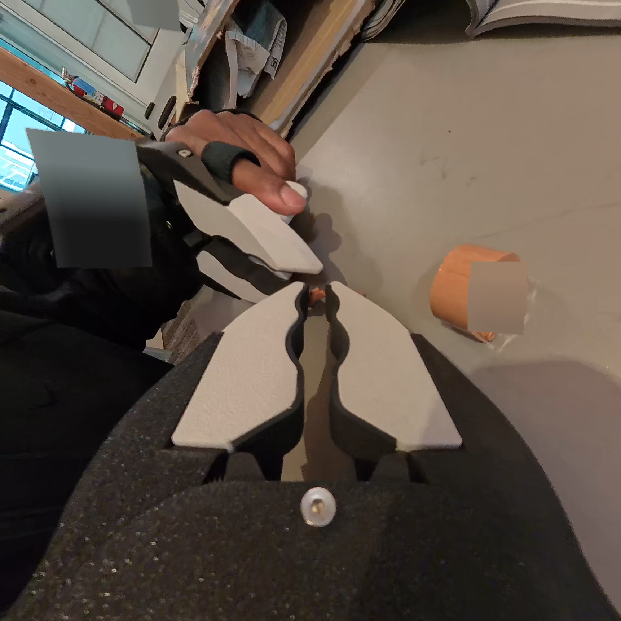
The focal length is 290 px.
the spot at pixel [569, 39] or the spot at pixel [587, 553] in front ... The spot at pixel [587, 553].
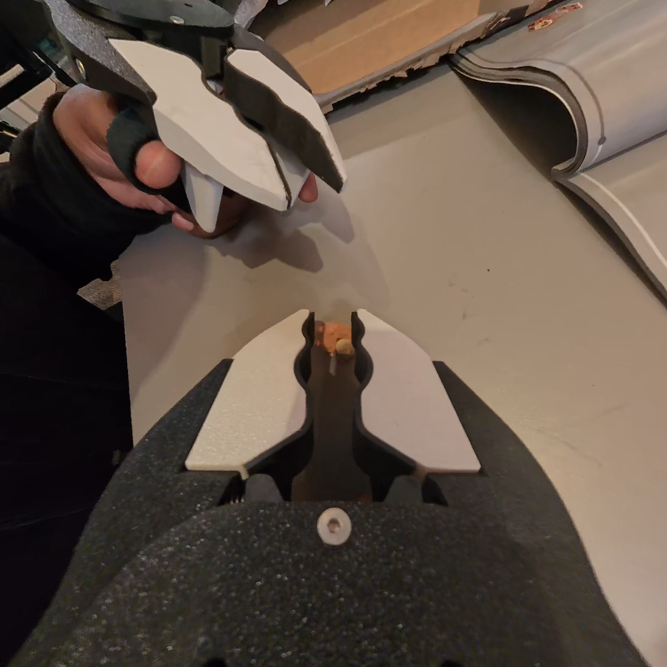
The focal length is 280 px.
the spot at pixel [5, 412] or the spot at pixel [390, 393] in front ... The spot at pixel [390, 393].
